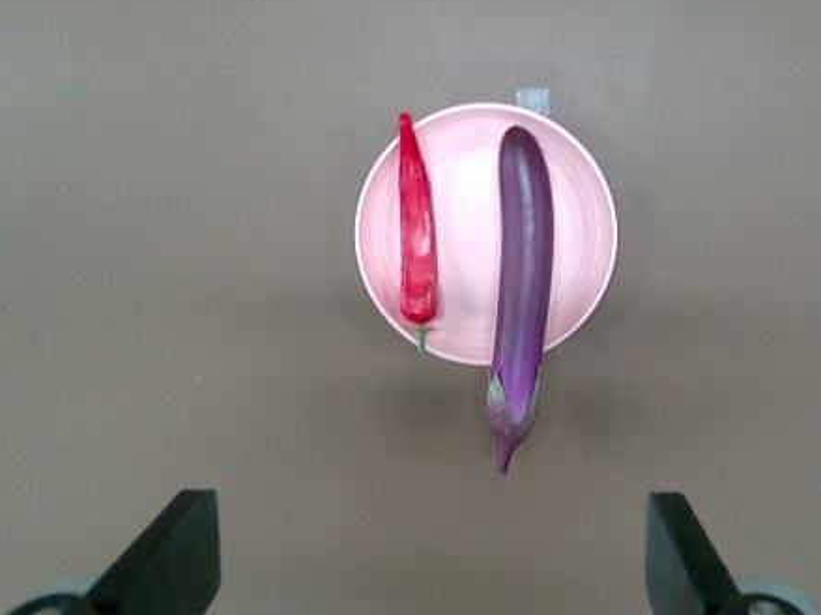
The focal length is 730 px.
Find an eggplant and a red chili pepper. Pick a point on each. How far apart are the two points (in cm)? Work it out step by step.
Eggplant: at (526, 199), depth: about 52.3 cm
Red chili pepper: at (419, 240), depth: about 54.9 cm
Gap in the image plane: about 8.4 cm
Depth gap = 54.9 - 52.3 = 2.6 cm
Total distance = sqrt(gap in the image plane^2 + depth gap^2) = sqrt(8.4^2 + 2.6^2) = 8.8 cm
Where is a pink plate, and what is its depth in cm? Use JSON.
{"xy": [460, 137], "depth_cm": 56.3}
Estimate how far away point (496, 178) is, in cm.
56.7
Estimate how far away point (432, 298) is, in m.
0.551
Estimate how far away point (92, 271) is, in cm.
59.4
